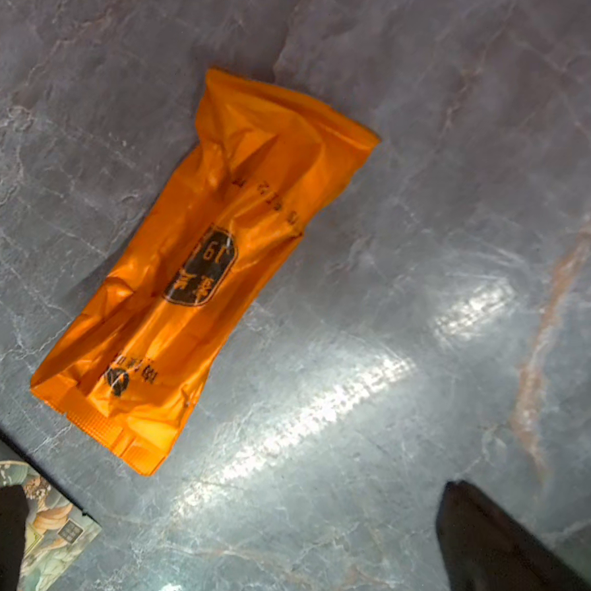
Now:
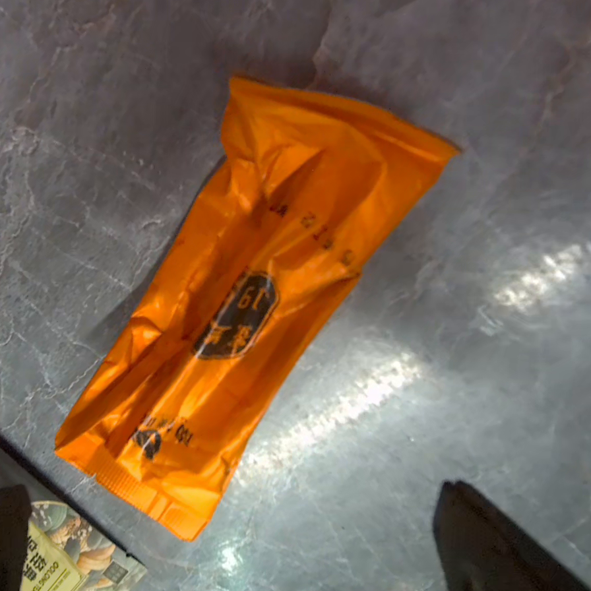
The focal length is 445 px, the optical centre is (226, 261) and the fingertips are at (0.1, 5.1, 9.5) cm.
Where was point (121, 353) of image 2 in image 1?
[96, 308]
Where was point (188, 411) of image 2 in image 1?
[154, 353]
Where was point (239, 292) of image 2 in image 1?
[205, 244]
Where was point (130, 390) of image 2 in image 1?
[103, 338]
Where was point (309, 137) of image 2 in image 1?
[266, 123]
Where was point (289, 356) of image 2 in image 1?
[242, 301]
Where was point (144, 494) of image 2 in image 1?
[110, 431]
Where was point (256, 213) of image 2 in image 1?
[221, 187]
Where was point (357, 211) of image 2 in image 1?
[301, 181]
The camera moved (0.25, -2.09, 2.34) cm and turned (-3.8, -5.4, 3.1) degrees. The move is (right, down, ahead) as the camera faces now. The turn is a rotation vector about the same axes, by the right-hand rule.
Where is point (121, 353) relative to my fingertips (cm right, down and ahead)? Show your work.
Same point in image 1: (96, 308)
Lens distortion: small
Without the rotation = (96, 308) rotated by (3.8, 5.4, -3.1) degrees = (143, 283)
Shift in y = 283 − 353 = -70 px
Pixels from centre = 283 − 261 = 22 px
Depth = (focal length × move down − pixels from centre × move ahead) / shift = (445 × (-2.09) − 22 × 2.34) / (-70) = (-930.05 − 51.48) / (-70) = -981.53 / (-70) = 14.0 cm
Right of the camera ≈ -3.3 cm
Down from the camera ≈ 2.7 cm
From the fingertips = (right, down, depth) − fingertips = (-3.3, 2.7, 14.0) − (0.1, 5.1, 9.5) = (-3.4, -2.4, 4.5) cm
Between the fingers? no
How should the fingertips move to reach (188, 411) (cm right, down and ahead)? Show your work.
Same point in image 1: (154, 353)
Lens distortion: small
Without the rotation = (154, 353) rotated by (3.8, 5.4, -3.1) degrees = (201, 324)
Shift in y = 324 − 411 = -87 px
Pixels from centre = 324 − 261 = 63 px
Depth = (focal length × move down − pixels from centre × move ahead) / shift = (445 × (-2.09) − 63 × 2.34) / (-87) = (-930.05 − 147.42) / (-87) = -1077.47 / (-87) = 12.4 cm
Right of the camera ≈ -1.1 cm
Down from the camera ≈ 3.9 cm
From the fingertips = (right, down, depth) − fingertips = (-1.1, 3.9, 12.4) − (0.1, 5.1, 9.5) = (-1.2, -1.2, 2.9) cm
Between the fingers? no
